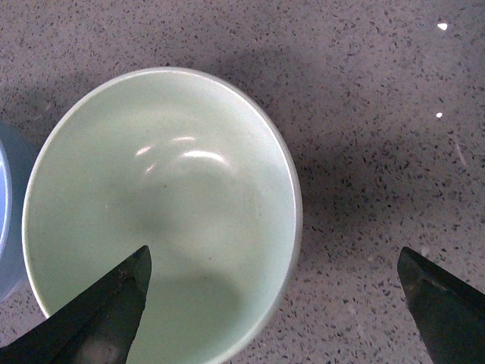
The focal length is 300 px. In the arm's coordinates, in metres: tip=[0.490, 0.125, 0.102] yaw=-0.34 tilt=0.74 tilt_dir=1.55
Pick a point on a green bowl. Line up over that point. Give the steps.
Green bowl: at (165, 161)
Where the gripper would land: (274, 251)
Offset right in the picture ≈ -0.072 m
Offset up in the picture ≈ 0.049 m
Picture right, in the arm's axes = (cos(yaw), sin(yaw)) = (cos(-0.34), sin(-0.34)) = (0.943, -0.333)
Picture up, in the arm's axes = (-sin(yaw), cos(yaw)) = (0.333, 0.943)
Move = offset right × picture right + offset up × picture up = -0.072 × (0.943, -0.333) + 0.049 × (0.333, 0.943) = (-0.052, 0.070) m
New position = tip + move = (0.490, 0.125) + (-0.052, 0.070) = (0.438, 0.195) m
Length of the move = √((-0.052)² + 0.070²) = 0.087 m
Lined up already (within 0.02 m)? 0.087 ≥ 0.02, so no
